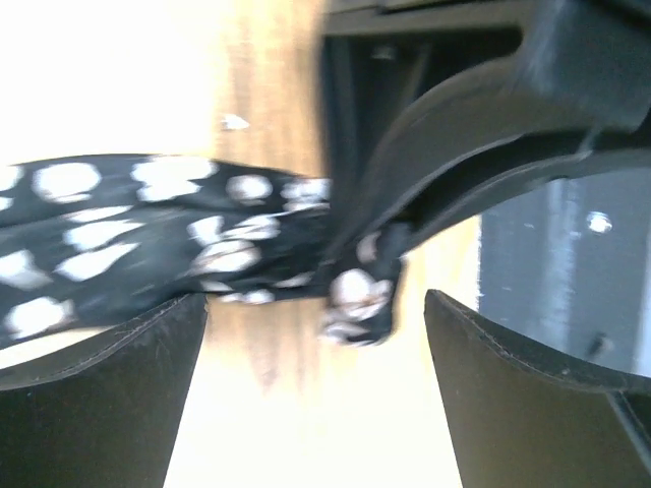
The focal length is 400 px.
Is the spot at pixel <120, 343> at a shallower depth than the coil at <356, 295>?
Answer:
Yes
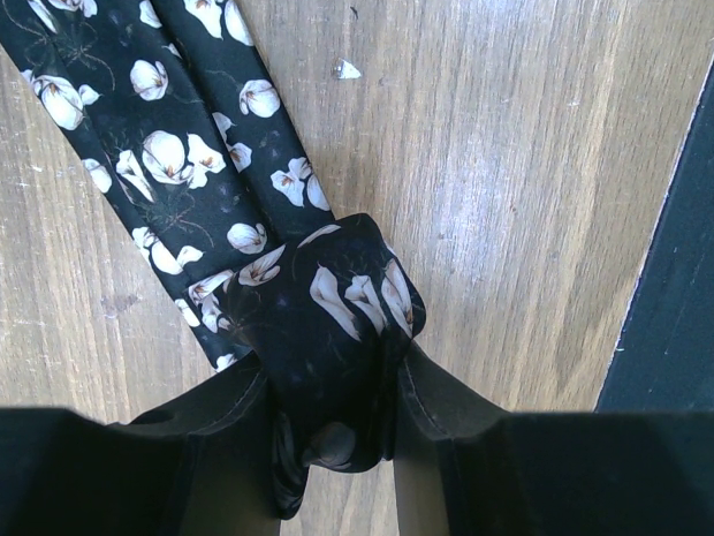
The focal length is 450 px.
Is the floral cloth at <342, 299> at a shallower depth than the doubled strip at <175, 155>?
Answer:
Yes
